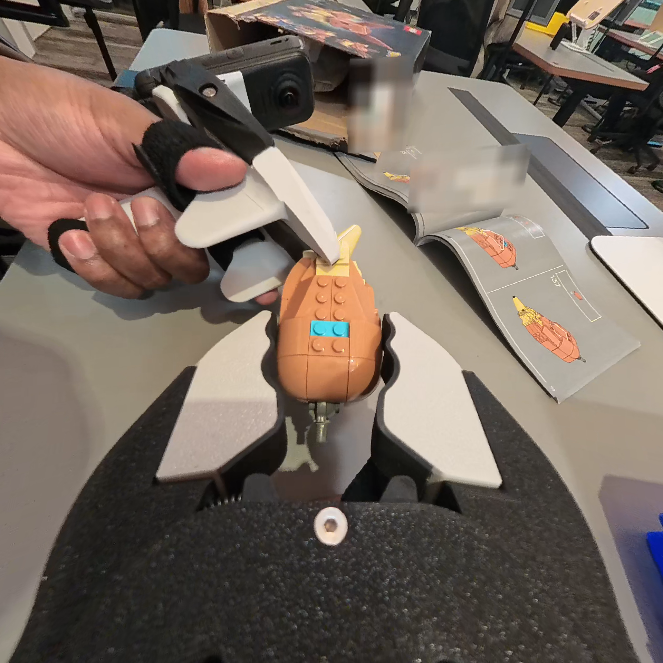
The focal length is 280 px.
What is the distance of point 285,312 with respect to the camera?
127 millimetres

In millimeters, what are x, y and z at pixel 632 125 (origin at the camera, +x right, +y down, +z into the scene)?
(2960, -2028, 2739)

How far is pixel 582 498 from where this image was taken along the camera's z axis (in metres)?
0.174

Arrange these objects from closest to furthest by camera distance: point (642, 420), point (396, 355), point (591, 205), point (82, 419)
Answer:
point (396, 355) → point (82, 419) → point (642, 420) → point (591, 205)

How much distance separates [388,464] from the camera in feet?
0.241

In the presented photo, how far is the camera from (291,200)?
0.122 meters

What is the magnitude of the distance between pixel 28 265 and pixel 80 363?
98 millimetres

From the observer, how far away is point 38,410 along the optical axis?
6.06 inches

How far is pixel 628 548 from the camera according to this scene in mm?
162

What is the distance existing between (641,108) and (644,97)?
0.092m

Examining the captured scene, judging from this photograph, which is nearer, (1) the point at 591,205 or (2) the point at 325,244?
(2) the point at 325,244

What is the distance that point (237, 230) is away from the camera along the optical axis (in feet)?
0.402

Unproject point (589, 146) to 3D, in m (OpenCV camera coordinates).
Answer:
(2.707, -1.939, 2.917)

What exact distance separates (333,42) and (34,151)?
0.379m

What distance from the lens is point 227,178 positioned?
0.121 m

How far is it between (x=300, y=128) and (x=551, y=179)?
0.379m

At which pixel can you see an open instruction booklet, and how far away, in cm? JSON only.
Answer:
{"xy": [530, 305], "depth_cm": 24.9}

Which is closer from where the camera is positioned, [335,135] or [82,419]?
[82,419]
